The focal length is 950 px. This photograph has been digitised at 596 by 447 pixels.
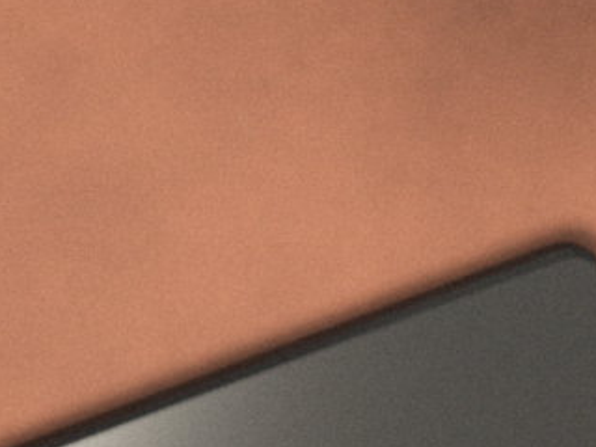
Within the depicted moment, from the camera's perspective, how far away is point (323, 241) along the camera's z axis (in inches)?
8.74

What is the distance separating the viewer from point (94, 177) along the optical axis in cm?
21.3

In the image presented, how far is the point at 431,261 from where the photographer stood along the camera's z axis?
0.226 meters

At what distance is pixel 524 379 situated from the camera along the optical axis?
0.749 ft
